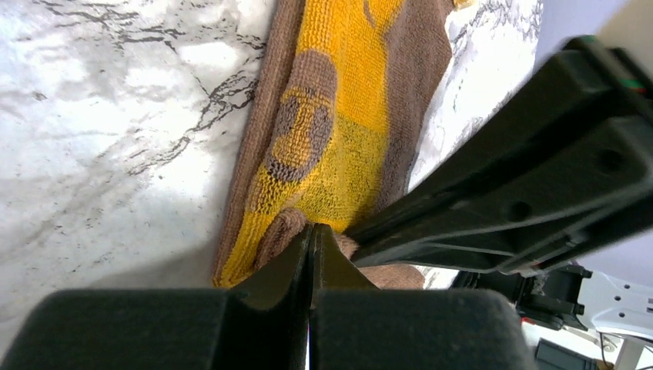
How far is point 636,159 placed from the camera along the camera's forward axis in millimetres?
99

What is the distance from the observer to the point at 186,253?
0.386ft

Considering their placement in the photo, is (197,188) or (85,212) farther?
(197,188)

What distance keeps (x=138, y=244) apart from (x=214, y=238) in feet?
0.090

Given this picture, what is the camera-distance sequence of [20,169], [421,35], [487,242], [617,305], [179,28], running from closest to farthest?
[20,169]
[179,28]
[487,242]
[421,35]
[617,305]

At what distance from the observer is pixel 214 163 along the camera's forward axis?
119mm

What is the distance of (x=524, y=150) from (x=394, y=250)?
2.72 inches

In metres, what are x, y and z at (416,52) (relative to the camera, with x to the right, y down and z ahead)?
(0.048, -0.076, 0.184)

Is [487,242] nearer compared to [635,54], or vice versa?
[635,54]

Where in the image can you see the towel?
[339, 116]

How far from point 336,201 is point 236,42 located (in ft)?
0.256

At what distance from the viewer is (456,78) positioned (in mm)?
294

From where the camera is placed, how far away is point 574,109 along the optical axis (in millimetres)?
114

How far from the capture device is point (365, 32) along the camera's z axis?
14.9 cm

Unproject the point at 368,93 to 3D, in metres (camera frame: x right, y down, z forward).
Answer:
(0.019, -0.045, 0.159)

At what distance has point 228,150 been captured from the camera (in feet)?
0.401

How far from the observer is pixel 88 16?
3.22 inches

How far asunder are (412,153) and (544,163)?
88 mm
